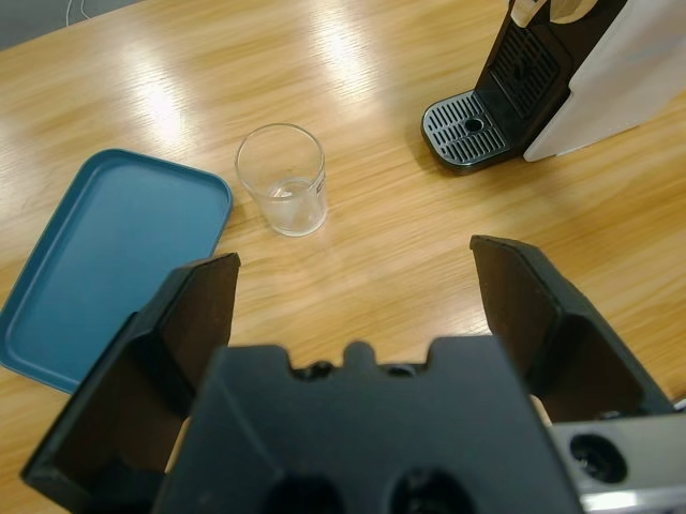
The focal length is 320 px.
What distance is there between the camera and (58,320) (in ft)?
0.99

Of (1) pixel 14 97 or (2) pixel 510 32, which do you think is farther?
(1) pixel 14 97

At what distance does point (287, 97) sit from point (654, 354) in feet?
1.55

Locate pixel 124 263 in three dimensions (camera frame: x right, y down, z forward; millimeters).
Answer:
(-226, -14, 319)

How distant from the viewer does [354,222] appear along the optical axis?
0.34 m

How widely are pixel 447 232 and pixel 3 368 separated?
0.45m

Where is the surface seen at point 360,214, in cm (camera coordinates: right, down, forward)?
(1.1, -6.7, 33.8)

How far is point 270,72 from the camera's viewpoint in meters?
0.38

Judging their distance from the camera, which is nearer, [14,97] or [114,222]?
[114,222]

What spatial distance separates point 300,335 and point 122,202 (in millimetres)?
238

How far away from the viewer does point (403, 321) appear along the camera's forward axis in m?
0.31

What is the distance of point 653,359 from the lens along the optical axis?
0.984 ft

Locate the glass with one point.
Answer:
(285, 182)

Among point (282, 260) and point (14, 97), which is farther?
point (14, 97)

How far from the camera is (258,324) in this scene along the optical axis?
1.005 ft

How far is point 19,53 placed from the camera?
1.276ft

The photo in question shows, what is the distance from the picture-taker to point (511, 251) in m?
0.10

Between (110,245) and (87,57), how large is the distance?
267mm
